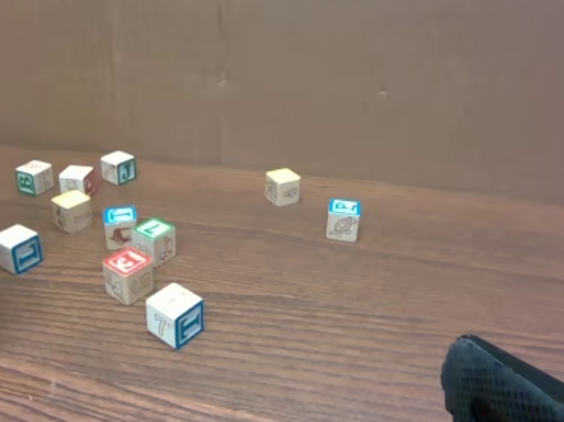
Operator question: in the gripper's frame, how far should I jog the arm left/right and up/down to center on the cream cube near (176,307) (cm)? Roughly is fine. 3 cm left, 16 cm down
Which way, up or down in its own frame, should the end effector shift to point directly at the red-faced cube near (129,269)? down
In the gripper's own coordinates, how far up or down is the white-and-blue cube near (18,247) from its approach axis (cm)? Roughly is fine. 16 cm down
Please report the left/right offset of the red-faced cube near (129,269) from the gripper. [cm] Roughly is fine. 7 cm left
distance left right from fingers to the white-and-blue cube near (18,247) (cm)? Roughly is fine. 17 cm left
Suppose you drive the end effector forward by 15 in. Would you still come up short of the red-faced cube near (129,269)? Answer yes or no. no
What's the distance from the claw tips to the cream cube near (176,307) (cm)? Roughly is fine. around 26 cm
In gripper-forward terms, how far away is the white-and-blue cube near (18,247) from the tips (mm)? around 295 mm
